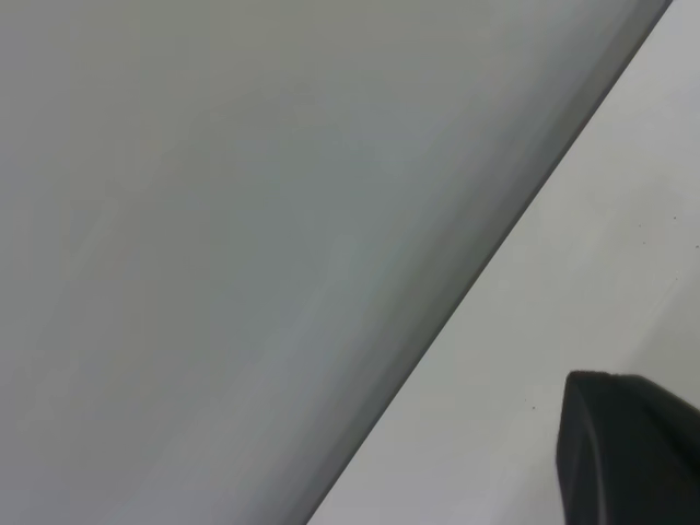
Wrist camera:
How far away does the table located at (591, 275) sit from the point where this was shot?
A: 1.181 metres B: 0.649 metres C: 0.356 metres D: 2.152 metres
B

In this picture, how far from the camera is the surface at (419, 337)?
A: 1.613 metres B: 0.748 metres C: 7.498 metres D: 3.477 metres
B

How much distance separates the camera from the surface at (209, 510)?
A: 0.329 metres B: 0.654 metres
B

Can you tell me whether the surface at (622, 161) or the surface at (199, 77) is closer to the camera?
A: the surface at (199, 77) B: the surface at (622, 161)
A

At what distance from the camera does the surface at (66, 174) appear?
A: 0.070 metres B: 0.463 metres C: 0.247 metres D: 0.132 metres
B

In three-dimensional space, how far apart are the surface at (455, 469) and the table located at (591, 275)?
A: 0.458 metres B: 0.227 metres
B

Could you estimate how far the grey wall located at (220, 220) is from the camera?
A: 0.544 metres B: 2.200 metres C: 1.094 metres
A

